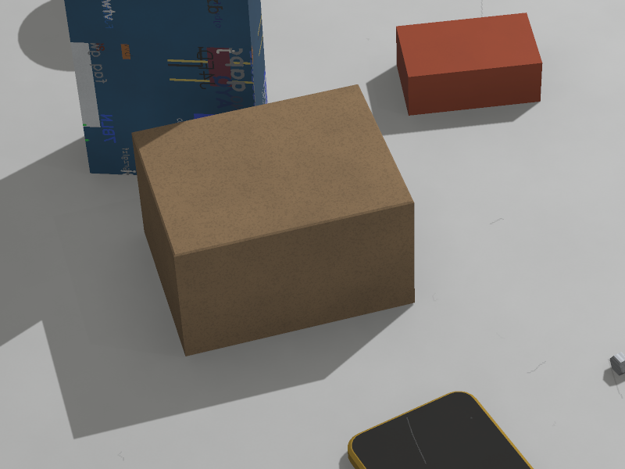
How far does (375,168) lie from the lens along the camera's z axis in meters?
1.002

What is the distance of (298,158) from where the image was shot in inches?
39.74

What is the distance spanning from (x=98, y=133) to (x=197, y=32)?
90mm

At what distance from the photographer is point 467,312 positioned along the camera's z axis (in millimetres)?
1028

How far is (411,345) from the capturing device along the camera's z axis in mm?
1013

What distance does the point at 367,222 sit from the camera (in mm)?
985

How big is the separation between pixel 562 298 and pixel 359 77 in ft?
0.653

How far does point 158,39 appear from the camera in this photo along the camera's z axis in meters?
1.040

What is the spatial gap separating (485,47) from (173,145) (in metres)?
0.205

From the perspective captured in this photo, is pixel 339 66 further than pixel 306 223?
Yes

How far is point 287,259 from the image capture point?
3.238 feet

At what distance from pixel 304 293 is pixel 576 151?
7.57 inches

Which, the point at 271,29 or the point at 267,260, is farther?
the point at 271,29

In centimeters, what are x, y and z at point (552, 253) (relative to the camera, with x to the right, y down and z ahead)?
(12.2, 1.0, 105.5)

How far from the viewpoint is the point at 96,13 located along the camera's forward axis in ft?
3.389

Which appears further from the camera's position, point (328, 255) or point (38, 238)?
point (38, 238)

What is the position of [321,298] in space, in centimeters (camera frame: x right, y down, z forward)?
(0.4, 3.1, 101.2)
